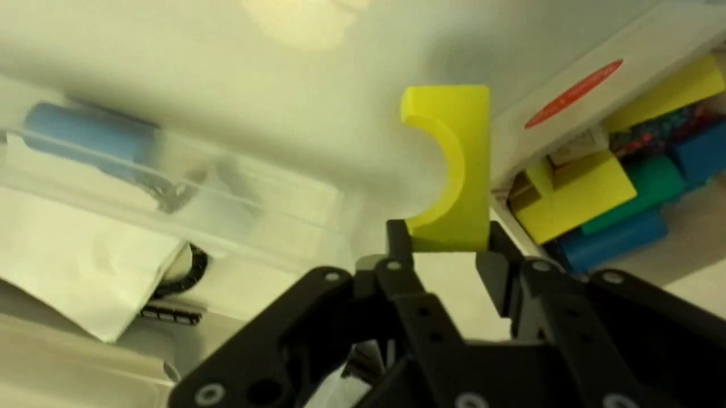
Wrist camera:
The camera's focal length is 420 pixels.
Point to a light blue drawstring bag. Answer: I don't see any light blue drawstring bag in this image.
What distance separates the yellow block located at (473, 170) from the camera? No need to be exact. Answer: About 6 in.
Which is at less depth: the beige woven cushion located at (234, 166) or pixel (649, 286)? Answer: I can't find the beige woven cushion in this picture.
